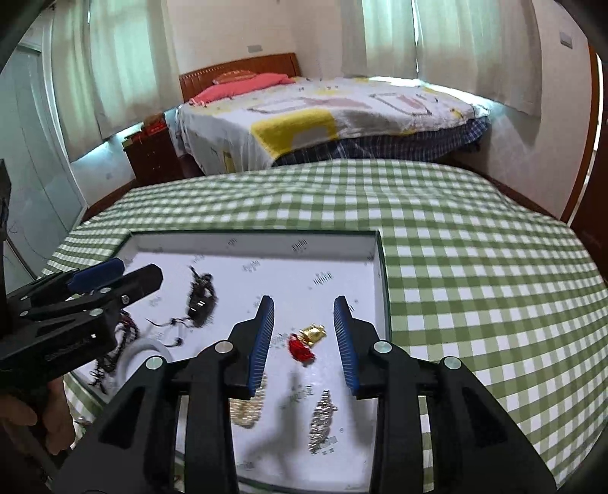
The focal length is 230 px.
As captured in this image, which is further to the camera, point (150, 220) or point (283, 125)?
point (283, 125)

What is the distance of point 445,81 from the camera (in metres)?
1.01

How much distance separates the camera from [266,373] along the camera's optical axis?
157 mm

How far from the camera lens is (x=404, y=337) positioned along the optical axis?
0.17m

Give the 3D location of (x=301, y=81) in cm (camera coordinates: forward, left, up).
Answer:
(191.2, 2.4, 162.0)

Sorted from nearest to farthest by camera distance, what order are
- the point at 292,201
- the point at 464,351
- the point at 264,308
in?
1. the point at 264,308
2. the point at 464,351
3. the point at 292,201

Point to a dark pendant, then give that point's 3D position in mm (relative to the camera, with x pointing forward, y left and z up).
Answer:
(201, 295), at (209, 99, -48)

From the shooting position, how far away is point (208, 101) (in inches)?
62.47

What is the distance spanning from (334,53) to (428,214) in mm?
2325

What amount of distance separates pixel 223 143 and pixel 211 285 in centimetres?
58.4

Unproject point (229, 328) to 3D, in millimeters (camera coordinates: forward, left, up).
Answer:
(190, 66, -73)

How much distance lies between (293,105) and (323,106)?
99 mm

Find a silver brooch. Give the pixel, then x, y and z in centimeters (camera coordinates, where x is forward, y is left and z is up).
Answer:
(321, 422), at (12.2, -1.1, -11.7)

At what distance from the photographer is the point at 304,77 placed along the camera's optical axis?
88.44 inches

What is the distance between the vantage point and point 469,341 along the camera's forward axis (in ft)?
0.49

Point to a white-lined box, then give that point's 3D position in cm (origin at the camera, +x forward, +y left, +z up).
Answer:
(374,243), at (21.6, -6.7, 0.1)

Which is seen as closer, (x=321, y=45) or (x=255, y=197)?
(x=255, y=197)

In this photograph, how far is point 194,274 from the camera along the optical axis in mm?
241

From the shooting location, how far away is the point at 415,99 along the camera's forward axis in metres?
0.84

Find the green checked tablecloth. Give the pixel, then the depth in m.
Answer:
[475, 285], 0.188 m

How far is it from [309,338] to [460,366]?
126 mm
